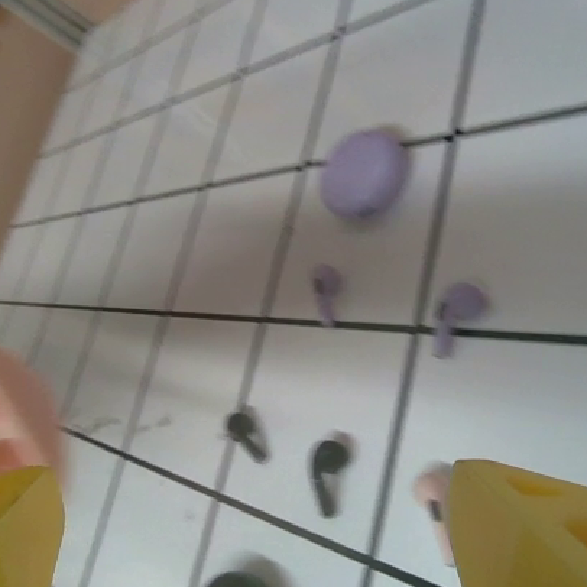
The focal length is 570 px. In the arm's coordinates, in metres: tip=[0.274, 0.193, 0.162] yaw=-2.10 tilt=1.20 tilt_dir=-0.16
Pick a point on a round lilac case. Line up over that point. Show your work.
Round lilac case: at (365, 175)
Spot straight below the gripper: (579, 570)
Gap right in the picture ≈ -0.035 m
Gap up in the picture ≈ 0.181 m
Picture right, in the arm's axes = (cos(yaw), sin(yaw)) = (cos(-2.10), sin(-2.10)) = (-0.505, -0.863)
Picture up, in the arm's axes = (-sin(yaw), cos(yaw)) = (0.863, -0.505)
Move = gap right * picture right + gap up * picture up = -0.035 * (-0.505, -0.863) + 0.181 * (0.863, -0.505) = (0.174, -0.061) m
Goal = tip + move = (0.274, 0.193) + (0.174, -0.061) = (0.448, 0.132) m
Distance to move = sqrt(0.174^2 + (-0.061)^2) = 0.184 m
Lined up to begin with (within 0.02 m)? 0.184 >= 0.02, so no
